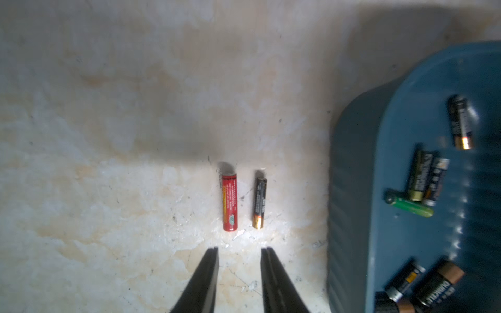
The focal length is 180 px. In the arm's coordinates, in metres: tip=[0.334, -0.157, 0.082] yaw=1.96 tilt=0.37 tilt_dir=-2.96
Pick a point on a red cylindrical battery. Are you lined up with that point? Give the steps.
Red cylindrical battery: at (228, 179)
Going straight down, the gripper lands at: (239, 210)
Gap right in the picture ≈ -0.010 m
Gap up in the picture ≈ 0.027 m
Picture right, in the arm's axes = (cos(yaw), sin(yaw)) = (cos(1.96), sin(1.96)) = (-0.379, 0.925)
Picture up, in the arm's axes = (-sin(yaw), cos(yaw)) = (-0.925, -0.379)
Move = gap right · picture right + gap up · picture up = -0.010 · (-0.379, 0.925) + 0.027 · (-0.925, -0.379) = (-0.021, -0.019) m
New position = tip + move = (0.334, -0.157) + (-0.021, -0.019) = (0.313, -0.176) m
Length of the move = √((-0.021)² + (-0.019)²) = 0.028 m
Lined up (within 0.02 m)? 0.028 ≥ 0.02, so no
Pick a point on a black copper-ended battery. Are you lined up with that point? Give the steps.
Black copper-ended battery: at (258, 220)
Going straight down, the gripper lands at: (239, 210)
Gap right in the picture ≈ 0.017 m
Gap up in the picture ≈ -0.009 m
Picture right, in the arm's axes = (cos(yaw), sin(yaw)) = (cos(1.96), sin(1.96)) = (-0.379, 0.925)
Picture up, in the arm's axes = (-sin(yaw), cos(yaw)) = (-0.925, -0.379)
Move = gap right · picture right + gap up · picture up = 0.017 · (-0.379, 0.925) + (-0.009) · (-0.925, -0.379) = (0.002, 0.019) m
New position = tip + move = (0.334, -0.157) + (0.002, 0.019) = (0.336, -0.138) m
Length of the move = √(0.002² + 0.019²) = 0.019 m
Lined up (within 0.02 m)? 0.019 < 0.02, so yes
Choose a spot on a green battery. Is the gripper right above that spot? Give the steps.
Green battery: at (394, 199)
Going straight down, the gripper lands at: (239, 210)
Gap right in the picture ≈ 0.140 m
Gap up in the picture ≈ 0.007 m
Picture right, in the arm's axes = (cos(yaw), sin(yaw)) = (cos(1.96), sin(1.96)) = (-0.379, 0.925)
Picture up, in the arm's axes = (-sin(yaw), cos(yaw)) = (-0.925, -0.379)
Move = gap right · picture right + gap up · picture up = 0.140 · (-0.379, 0.925) + 0.007 · (-0.925, -0.379) = (-0.060, 0.127) m
New position = tip + move = (0.334, -0.157) + (-0.060, 0.127) = (0.274, -0.030) m
Length of the move = √((-0.060)² + 0.127²) = 0.140 m
Lined up (within 0.02 m)? 0.140 ≥ 0.02, so no
